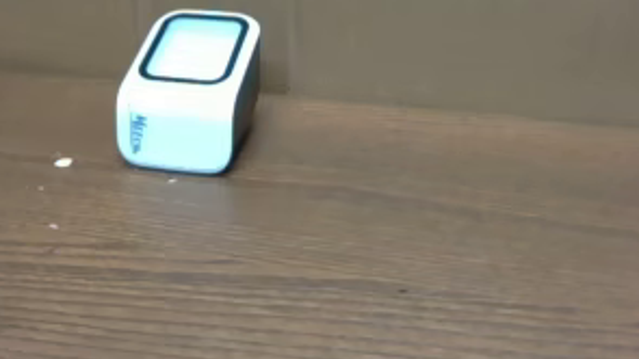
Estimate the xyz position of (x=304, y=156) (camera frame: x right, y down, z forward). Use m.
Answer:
(-0.012, -0.018, 0.549)

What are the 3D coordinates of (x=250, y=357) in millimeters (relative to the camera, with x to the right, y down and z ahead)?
(-35, 90, 362)

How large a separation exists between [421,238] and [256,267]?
10.7 centimetres

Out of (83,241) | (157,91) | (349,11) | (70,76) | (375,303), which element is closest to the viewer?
(375,303)

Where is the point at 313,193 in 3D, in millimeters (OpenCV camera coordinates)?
(-5, 9, 500)

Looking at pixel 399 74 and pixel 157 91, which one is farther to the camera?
pixel 399 74

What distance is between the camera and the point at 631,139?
58.6 cm

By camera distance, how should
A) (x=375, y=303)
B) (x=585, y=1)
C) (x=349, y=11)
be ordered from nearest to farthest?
(x=375, y=303) → (x=585, y=1) → (x=349, y=11)

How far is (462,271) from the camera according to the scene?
0.43 metres

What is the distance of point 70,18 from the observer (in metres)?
0.67

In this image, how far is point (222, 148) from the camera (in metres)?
0.51

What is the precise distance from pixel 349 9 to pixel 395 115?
0.332ft

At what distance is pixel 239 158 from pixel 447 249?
182 millimetres

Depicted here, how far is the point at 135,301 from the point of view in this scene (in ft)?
1.30

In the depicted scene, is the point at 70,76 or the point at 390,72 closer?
the point at 390,72

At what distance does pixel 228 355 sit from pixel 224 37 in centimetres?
27.2

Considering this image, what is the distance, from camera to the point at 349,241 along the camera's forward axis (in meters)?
0.45

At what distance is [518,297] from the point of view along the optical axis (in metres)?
0.41

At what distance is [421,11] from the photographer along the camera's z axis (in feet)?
1.95

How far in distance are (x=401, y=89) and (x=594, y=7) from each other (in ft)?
0.57

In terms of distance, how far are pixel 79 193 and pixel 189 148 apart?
0.08 metres

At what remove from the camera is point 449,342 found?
375 millimetres

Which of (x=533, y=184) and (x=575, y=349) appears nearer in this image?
(x=575, y=349)
